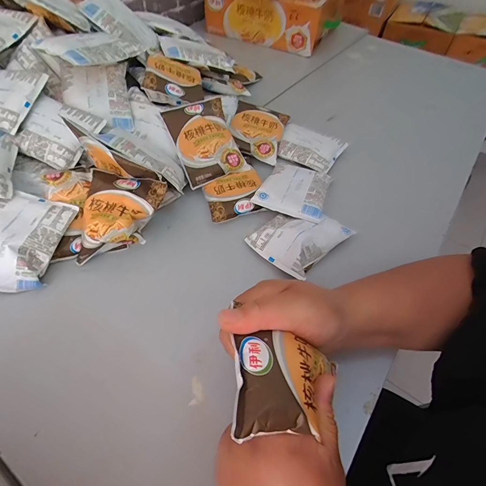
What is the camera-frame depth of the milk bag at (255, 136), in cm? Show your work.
Opposite edges: (228, 123), (280, 140)
Real size parallel to the image plane ≈ 9.6 cm
Size in pixels = √((280 − 228)² + (140 − 123)²) = 55 px
Focal length ≈ 310 px
Depth = focal length × real size ÷ size in pixels = 310 × 9.6 ÷ 55 = 54.1 cm
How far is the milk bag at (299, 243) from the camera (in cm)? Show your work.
Opposite edges: (244, 240), (354, 232)
Real size parallel to the image plane ≈ 14.6 cm
Size in pixels = √((354 − 244)² + (240 − 232)²) = 110 px
Depth = focal length × real size ÷ size in pixels = 310 × 14.6 ÷ 110 = 41.1 cm
